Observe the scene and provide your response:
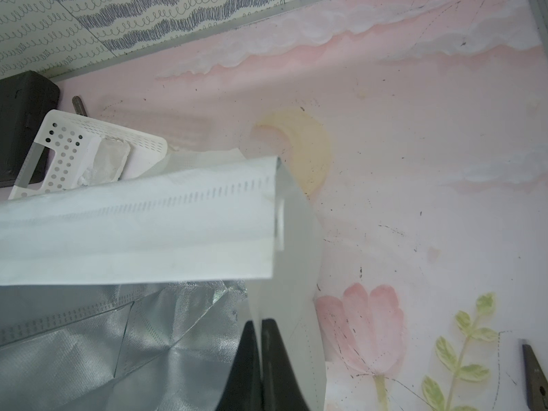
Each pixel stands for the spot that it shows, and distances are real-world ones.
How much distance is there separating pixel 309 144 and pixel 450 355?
30.1cm

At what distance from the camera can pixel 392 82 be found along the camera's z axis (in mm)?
354

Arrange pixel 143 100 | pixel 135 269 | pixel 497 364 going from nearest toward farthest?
pixel 135 269 < pixel 497 364 < pixel 143 100

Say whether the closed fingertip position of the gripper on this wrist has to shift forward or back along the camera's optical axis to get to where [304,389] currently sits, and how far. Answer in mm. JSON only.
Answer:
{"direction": "forward", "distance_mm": 179}

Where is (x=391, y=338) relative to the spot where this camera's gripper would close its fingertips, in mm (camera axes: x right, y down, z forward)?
(149, 103, 200)

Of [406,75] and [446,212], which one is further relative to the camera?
[406,75]

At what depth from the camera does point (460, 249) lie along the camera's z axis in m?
0.298

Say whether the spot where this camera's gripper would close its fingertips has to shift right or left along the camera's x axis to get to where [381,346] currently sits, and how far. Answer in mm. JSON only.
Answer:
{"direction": "right", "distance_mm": 137}

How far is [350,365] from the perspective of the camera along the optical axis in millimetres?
299

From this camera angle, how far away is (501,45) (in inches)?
13.03

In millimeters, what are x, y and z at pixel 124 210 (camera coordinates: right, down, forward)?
(-59, 2, 87)

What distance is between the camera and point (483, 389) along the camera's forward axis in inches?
10.65

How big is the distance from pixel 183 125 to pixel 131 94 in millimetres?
165

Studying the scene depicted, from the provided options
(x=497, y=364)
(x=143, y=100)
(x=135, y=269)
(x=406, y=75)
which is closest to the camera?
(x=135, y=269)

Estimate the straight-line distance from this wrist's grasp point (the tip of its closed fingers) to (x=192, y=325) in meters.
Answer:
0.292

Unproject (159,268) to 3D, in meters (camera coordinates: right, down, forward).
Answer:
(-0.039, 0.020, 0.075)

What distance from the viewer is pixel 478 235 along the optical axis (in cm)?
29.7

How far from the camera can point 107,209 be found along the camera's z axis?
8.9 cm

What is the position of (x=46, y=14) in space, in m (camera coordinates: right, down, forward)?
(-0.455, -0.356, 0.417)

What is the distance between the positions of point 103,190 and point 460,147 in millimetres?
393

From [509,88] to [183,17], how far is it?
55.1 cm

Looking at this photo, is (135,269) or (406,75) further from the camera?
(406,75)

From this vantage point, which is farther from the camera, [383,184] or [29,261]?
[383,184]

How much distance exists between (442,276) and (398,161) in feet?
0.476

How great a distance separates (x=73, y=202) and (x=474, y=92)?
448mm

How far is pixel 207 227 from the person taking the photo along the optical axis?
0.247 ft

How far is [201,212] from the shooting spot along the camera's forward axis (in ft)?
0.256
